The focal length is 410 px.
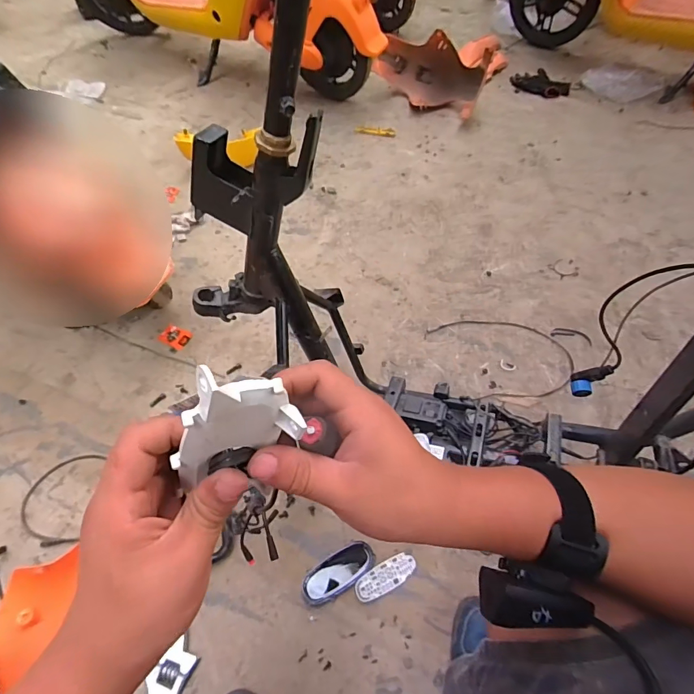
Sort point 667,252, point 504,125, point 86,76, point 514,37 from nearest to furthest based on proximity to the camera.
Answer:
point 667,252 < point 504,125 < point 86,76 < point 514,37

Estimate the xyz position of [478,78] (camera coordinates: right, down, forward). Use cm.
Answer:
(48.0, -97.4, 147.9)

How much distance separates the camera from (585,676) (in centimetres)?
28.5

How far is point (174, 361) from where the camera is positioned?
0.950 metres

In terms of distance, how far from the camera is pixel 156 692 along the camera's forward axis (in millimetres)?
603

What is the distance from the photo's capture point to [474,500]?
24.7 centimetres

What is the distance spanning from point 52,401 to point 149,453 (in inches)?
33.76

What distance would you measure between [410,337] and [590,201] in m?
0.844

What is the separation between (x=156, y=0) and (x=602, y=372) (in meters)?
2.175

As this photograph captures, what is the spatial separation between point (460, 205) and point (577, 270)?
401 millimetres

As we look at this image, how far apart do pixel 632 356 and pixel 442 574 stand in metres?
0.712

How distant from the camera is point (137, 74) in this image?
1.797m

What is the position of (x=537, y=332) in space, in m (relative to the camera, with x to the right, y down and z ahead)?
(0.477, -0.035, 1.020)

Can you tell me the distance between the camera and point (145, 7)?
67.99 inches

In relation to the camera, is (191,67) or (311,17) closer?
(311,17)

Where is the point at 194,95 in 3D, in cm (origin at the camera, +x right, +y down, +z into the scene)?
(-63.0, -104.4, 169.2)

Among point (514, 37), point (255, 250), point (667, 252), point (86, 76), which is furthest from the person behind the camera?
point (514, 37)

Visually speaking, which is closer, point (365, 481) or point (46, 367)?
point (365, 481)

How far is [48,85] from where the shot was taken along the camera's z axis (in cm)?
177.6

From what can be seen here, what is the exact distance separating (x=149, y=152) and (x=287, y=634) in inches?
60.01

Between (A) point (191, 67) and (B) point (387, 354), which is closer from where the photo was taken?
(B) point (387, 354)

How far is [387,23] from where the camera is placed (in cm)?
202.5

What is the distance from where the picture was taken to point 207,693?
611mm
